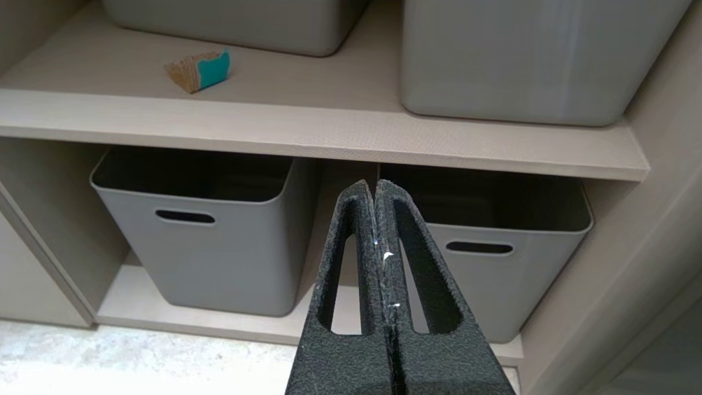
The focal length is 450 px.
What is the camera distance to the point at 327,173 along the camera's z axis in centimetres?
91.3

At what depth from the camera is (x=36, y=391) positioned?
68.7cm

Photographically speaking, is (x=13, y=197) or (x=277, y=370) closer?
(x=13, y=197)

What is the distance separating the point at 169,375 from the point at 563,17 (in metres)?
0.740

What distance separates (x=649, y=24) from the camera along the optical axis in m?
0.392

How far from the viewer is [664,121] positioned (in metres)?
0.435

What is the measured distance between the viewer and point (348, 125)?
47.6 centimetres

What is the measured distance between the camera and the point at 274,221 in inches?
22.50

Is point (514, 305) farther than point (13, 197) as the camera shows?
Yes

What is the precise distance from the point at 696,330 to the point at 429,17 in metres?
0.418

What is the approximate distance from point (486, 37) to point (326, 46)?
21.7 cm

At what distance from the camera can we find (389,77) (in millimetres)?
543

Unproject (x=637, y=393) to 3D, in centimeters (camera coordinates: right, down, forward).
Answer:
(35.5, 24.4, 55.5)

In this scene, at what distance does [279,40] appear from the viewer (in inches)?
22.04

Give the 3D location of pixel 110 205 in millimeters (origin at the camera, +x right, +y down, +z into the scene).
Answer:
(-315, 10, 571)

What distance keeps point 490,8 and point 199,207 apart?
0.394 metres

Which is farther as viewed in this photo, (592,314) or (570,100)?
(592,314)

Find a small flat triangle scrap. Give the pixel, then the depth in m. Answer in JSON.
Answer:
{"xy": [199, 71], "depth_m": 0.496}
